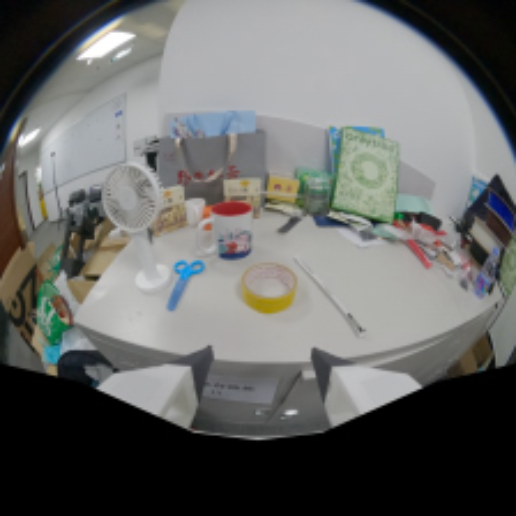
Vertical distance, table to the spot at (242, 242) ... 3.7 centimetres
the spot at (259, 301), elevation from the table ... 2.2 centimetres
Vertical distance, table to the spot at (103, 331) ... 0.0 centimetres
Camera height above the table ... 23.4 centimetres
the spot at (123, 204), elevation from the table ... 15.6 centimetres
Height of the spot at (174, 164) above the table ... 16.5 centimetres
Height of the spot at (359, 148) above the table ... 23.5 centimetres
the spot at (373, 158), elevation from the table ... 21.3 centimetres
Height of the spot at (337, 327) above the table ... 0.0 centimetres
